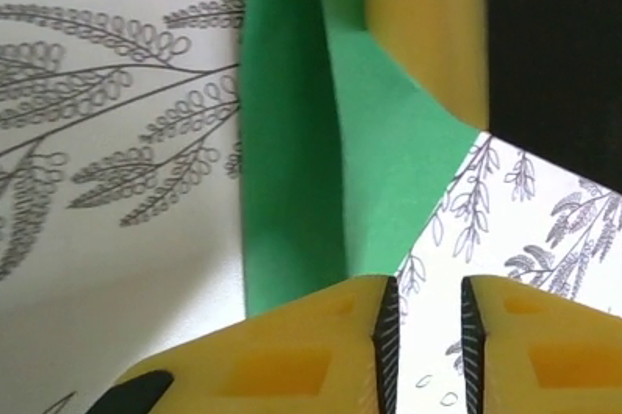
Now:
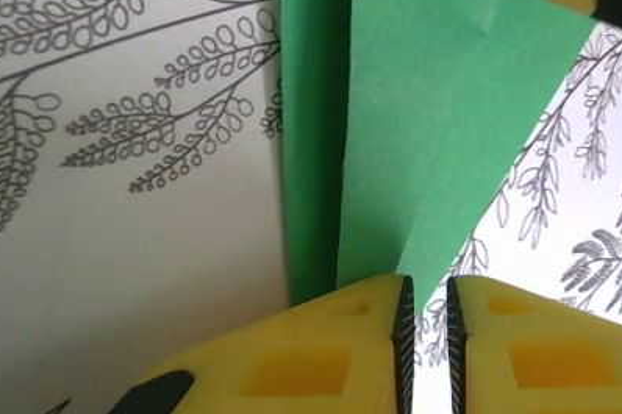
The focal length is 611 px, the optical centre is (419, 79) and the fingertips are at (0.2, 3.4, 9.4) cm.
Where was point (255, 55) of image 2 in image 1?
[220, 113]
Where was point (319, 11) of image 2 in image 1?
[272, 75]
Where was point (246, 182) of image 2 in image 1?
[213, 214]
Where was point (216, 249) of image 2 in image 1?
[190, 268]
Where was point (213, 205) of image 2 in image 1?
[187, 234]
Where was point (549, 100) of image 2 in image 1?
[477, 135]
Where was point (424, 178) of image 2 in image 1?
[366, 205]
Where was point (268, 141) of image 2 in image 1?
[231, 181]
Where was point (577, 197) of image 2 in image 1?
[507, 217]
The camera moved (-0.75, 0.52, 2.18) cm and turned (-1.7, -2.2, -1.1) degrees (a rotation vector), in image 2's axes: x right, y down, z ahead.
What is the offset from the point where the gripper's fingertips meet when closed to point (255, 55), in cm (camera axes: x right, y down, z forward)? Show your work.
Same point in image 1: (220, 113)
Lens distortion: small
With the camera's turn undone = (220, 113) rotated by (1.7, 2.2, 1.1) degrees = (245, 91)
Disparity in y = 91 − 55 = 36 px
Pixels from centre = 91 − 79 = 12 px
Depth = (focal length × move down − pixels from centre × move ahead) / disparity = (611 × 0.52 − 12 × 2.18) / 36 = (317.72 − 26.16) / 36 = 291.56 / 36 = 8.1 cm
Right of the camera = (x − centre x) × depth / focal length = (255 − 419) × 8.1 / 611 = -2.2 cm
Down from the camera = (y − centre y) × depth / focal length = (55 − 79) × 8.1 / 611 = -0.3 cm
From the fingertips = (right, down, depth) − fingertips = (-2.2, -0.3, 8.1) − (0.2, 3.4, 9.4) = (-2.4, -3.7, -1.3) cm
Would closing now pinch that exact spot? no
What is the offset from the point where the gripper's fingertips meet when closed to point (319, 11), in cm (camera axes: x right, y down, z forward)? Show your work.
Same point in image 1: (272, 75)
Lens distortion: small
With the camera's turn undone = (272, 75) rotated by (1.7, 2.2, 1.1) degrees = (297, 54)
Disparity in y = 54 − 11 = 43 px
Pixels from centre = 54 − 79 = -25 px
Depth = (focal length × move down − pixels from centre × move ahead) / disparity = (611 × 0.52 − (-25) × 2.18) / 43 = (317.72 − (-54.5)) / 43 = 372.22 / 43 = 8.7 cm
Right of the camera = (x − centre x) × depth / focal length = (319 − 419) × 8.7 / 611 = -1.4 cm
Down from the camera = (y − centre y) × depth / focal length = (11 − 79) × 8.7 / 611 = -1.0 cm
From the fingertips = (right, down, depth) − fingertips = (-1.4, -1.0, 8.7) − (0.2, 3.4, 9.4) = (-1.6, -4.4, -0.7) cm
Would closing now pinch that exact spot? no
